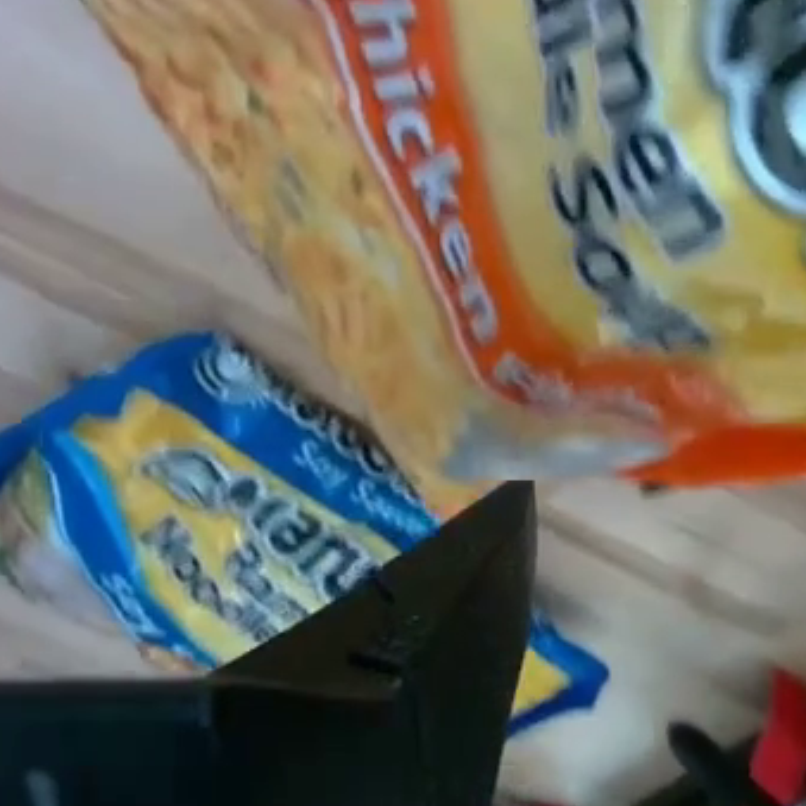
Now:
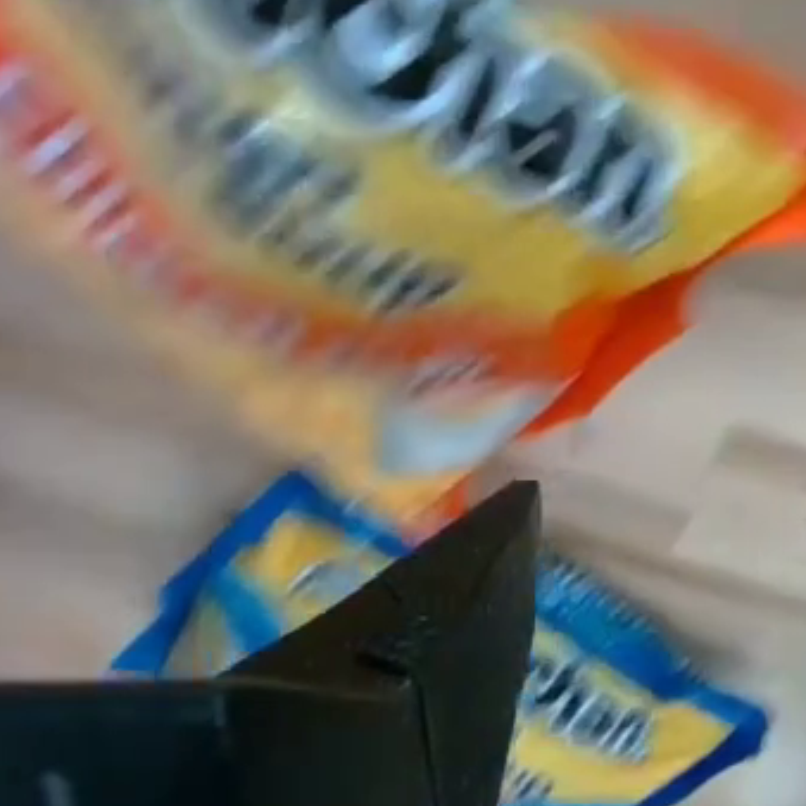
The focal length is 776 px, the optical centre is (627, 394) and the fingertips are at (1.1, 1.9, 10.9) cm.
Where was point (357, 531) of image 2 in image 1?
[223, 423]
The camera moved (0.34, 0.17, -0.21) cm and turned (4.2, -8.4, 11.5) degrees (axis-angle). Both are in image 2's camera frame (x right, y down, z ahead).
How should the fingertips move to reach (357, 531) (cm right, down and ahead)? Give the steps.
In image 1: (223, 423)
Lens distortion: small, but the shift is too small to rely on once the turn is undone
Depth ~ 17.0 cm
Right of the camera = (x - centre x) * depth / focal length = (357 - 627) * 17.0 / 776 = -5.9 cm
Down from the camera = (y - centre y) * depth / focal length = (531 - 394) * 17.0 / 776 = 3.0 cm
From the fingertips = (right, down, depth) - fingertips = (-5.9, 3.0, 17.0) - (1.1, 1.9, 10.9) = (-7.0, 1.1, 6.1) cm
Would closing now pinch that exact spot? no
